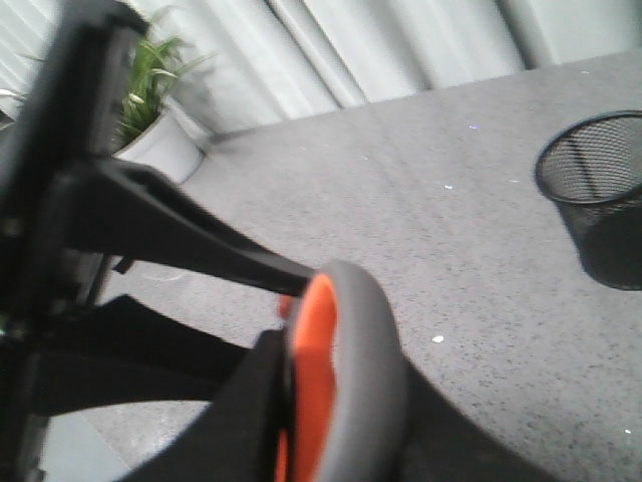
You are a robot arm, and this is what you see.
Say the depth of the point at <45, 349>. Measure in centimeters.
about 14.7 cm
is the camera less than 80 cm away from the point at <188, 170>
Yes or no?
no
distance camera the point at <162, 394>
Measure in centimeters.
about 15.2 cm
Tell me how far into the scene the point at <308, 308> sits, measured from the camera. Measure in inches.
about 4.1 in
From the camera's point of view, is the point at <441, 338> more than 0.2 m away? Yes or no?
yes
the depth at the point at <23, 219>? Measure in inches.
about 5.5 in
